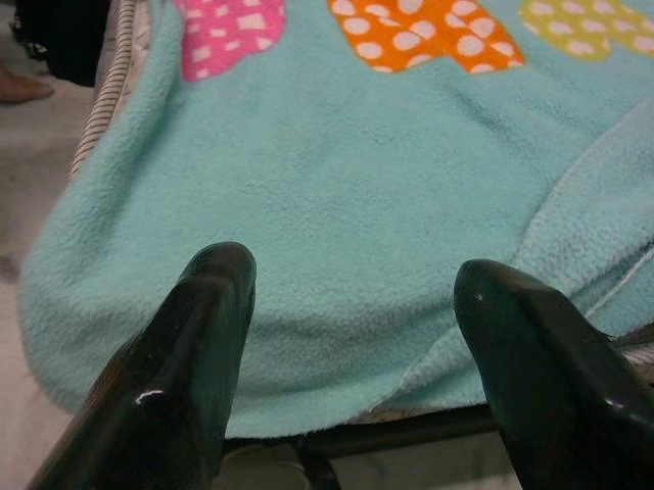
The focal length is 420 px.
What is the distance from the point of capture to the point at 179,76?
25.2 cm

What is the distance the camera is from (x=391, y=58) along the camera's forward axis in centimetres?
28.9

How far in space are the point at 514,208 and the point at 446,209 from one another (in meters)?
0.04

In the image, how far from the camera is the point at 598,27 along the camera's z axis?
0.35m

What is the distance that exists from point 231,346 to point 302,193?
133 mm

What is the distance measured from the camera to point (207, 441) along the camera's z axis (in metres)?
0.07

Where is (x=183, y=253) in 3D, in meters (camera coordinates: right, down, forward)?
(-0.065, 0.005, 0.184)

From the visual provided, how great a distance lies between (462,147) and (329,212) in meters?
0.10

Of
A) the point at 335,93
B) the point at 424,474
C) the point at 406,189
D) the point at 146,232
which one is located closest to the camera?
the point at 146,232

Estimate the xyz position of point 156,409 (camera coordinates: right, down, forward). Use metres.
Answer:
(-0.024, 0.023, 0.057)

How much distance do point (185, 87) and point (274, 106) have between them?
5.6cm

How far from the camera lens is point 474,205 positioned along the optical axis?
0.701 feet

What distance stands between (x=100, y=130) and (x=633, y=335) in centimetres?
31.6

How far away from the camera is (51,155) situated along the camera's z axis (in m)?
0.79

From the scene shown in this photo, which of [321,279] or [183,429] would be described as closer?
[183,429]

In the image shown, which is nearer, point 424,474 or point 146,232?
point 146,232

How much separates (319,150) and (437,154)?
6.8 centimetres

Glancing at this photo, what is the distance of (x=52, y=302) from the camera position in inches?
6.53

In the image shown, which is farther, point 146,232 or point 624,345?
point 624,345

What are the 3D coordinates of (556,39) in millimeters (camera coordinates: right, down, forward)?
(182, -164, 330)

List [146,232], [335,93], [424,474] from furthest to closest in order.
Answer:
[424,474], [335,93], [146,232]

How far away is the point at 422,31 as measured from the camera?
1.030 feet

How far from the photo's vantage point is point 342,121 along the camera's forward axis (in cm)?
24.3
